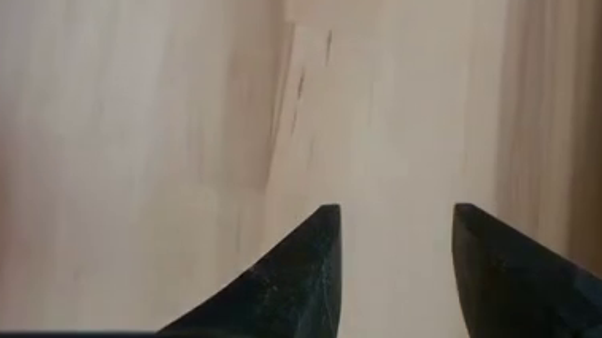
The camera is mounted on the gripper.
<question>I need to know: is the spot at pixel (293,211) over 9.6 cm from the camera? Reply YES or NO.</question>
<answer>YES</answer>
<question>which of the spot at pixel (159,154) and the spot at pixel (453,180) does the camera see from farther away</question>
<answer>The spot at pixel (453,180)</answer>
<question>Where along the depth axis is the spot at pixel (580,318), counting from the camera, in centimeters?</question>
<answer>5.9 cm</answer>
<question>Say whether the spot at pixel (289,283) sits closer to the lens than the spot at pixel (594,78) does. Reply YES or NO.</question>
<answer>YES</answer>
